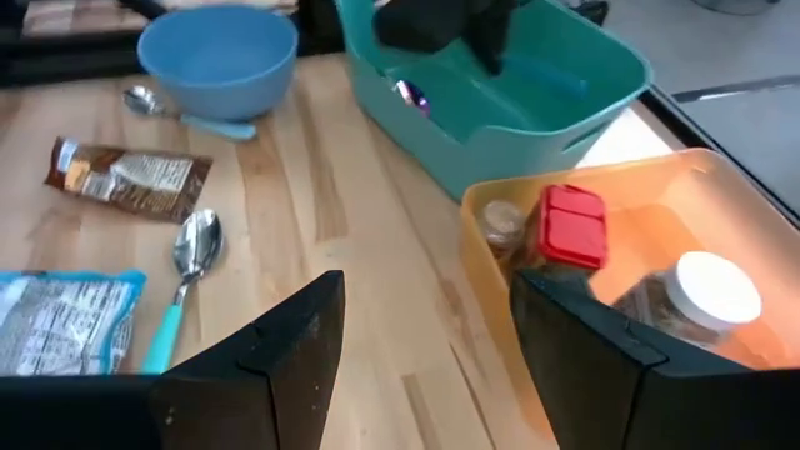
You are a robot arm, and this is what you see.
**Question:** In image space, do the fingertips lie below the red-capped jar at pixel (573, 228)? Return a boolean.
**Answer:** true

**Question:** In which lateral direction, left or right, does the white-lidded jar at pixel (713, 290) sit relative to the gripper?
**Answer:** right

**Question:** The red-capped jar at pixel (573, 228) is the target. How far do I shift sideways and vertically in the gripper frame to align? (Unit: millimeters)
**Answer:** right by 110 millimeters, down by 47 millimeters

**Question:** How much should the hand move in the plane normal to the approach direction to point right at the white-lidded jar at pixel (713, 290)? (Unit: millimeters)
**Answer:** right by 168 millimeters, down by 61 millimeters

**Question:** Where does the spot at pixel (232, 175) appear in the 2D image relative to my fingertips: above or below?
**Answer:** above

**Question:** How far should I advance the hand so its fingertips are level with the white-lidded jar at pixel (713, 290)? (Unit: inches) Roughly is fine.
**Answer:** about 4 inches

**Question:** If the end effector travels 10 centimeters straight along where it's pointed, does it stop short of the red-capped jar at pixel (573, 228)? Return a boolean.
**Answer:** true

